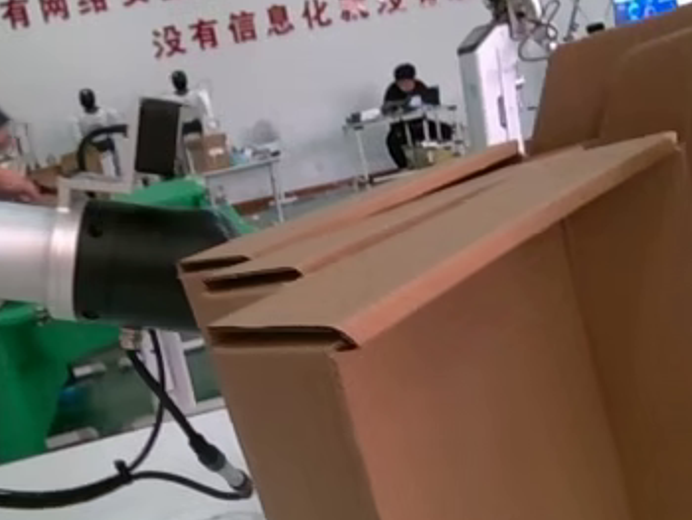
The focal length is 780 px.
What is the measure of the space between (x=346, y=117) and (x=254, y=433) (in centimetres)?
442.9

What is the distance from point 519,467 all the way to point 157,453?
1.491 ft

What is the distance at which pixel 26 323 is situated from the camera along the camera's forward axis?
134.9cm

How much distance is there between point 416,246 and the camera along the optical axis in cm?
21.5

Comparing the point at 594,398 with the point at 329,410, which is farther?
the point at 594,398

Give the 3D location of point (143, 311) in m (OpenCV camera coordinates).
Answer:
(-0.113, 0.029, 0.424)

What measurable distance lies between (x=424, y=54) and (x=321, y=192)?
38.32 inches

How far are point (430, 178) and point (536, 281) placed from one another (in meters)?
0.07

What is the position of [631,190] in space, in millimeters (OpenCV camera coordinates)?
(103, -24, 289)

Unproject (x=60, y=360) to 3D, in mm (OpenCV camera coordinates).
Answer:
(-550, 194, 1452)

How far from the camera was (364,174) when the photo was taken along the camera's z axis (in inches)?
179.70

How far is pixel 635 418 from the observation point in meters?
0.31

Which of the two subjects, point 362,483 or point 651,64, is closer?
point 362,483

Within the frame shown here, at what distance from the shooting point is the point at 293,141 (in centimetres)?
452.8

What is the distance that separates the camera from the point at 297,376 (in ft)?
0.58

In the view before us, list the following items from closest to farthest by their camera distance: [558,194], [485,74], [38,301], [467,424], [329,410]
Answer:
[329,410], [558,194], [467,424], [38,301], [485,74]

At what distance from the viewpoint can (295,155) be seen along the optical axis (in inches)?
178.63

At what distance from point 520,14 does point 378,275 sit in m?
2.85

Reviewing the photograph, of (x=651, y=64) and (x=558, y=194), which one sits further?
(x=651, y=64)

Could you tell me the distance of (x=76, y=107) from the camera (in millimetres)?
4346

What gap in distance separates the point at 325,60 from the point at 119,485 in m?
4.18

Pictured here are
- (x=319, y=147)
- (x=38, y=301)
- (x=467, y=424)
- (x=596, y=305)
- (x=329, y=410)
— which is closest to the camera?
(x=329, y=410)

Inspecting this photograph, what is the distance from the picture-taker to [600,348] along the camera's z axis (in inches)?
12.39
